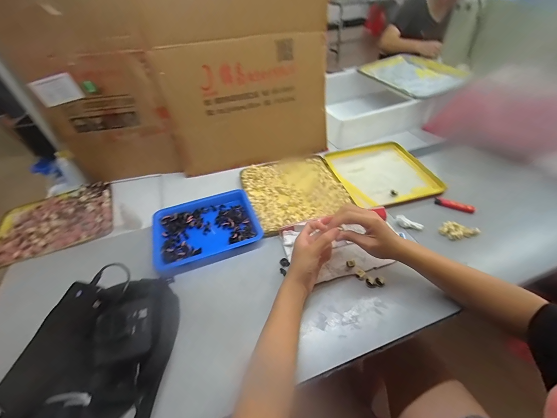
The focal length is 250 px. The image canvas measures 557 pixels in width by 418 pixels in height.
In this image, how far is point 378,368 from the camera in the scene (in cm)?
54.0

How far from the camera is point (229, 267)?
484 millimetres

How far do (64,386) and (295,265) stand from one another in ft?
1.13

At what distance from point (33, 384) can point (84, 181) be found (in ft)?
1.73

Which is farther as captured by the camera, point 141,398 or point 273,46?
point 273,46

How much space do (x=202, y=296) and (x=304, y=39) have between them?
2.035 feet

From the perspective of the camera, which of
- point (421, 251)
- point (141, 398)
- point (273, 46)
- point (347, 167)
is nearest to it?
point (141, 398)

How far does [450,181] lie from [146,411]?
85.4cm

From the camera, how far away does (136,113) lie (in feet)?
1.91

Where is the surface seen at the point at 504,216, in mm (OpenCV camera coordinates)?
(679, 23, 756)

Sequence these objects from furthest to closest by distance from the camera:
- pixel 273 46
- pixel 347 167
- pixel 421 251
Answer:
pixel 347 167 > pixel 273 46 > pixel 421 251

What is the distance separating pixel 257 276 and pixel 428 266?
0.29m

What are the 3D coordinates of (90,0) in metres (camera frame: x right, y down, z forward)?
(-0.332, -0.366, 0.443)

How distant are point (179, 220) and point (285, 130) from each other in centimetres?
46.8

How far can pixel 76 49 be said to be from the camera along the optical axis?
48.6 cm

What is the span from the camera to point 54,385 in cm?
32.6

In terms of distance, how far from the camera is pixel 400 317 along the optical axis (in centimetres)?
40.5

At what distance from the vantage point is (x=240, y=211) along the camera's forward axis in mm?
591

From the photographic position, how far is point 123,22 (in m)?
0.47

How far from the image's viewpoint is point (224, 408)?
1.229 feet

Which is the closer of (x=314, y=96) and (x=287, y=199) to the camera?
(x=287, y=199)

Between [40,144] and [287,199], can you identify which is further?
[40,144]

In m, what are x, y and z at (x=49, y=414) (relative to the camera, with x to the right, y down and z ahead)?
(-0.279, 0.250, 0.306)
